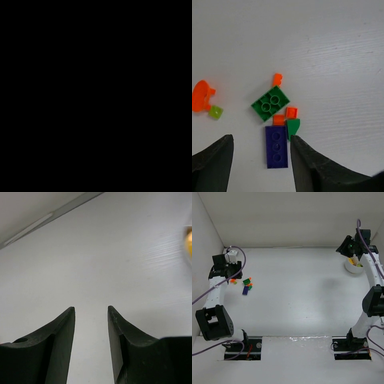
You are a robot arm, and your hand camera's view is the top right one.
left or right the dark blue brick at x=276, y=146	Right
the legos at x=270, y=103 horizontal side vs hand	Right
